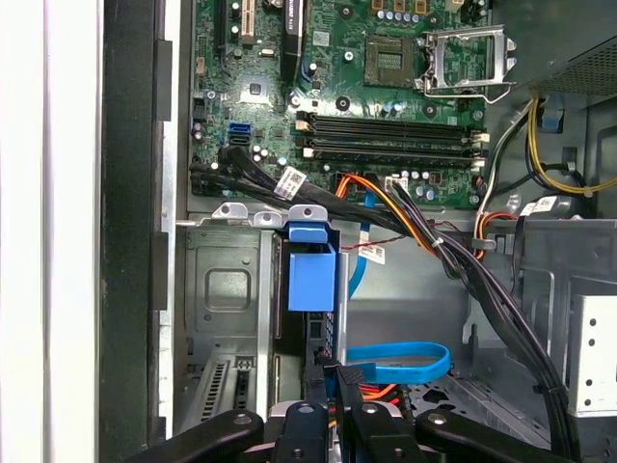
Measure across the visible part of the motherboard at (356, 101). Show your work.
Physical size ≈ 24.5 cm
Edges: (192, 98), (484, 104)
Size in the image = sqrt((484 - 192)^2 + (104 - 98)^2) = 292 px
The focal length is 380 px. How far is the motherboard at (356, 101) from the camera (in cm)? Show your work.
Depth = focal length * physical size / size in the image = 380 * 24.5 / 292 = 31.9 cm
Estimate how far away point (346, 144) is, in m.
0.31
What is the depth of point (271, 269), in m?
0.17
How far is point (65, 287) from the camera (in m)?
0.14
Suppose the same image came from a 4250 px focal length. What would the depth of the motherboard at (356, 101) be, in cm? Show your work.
Depth = focal length * physical size / size in the image = 4250 * 24.5 / 292 = 356.6 cm
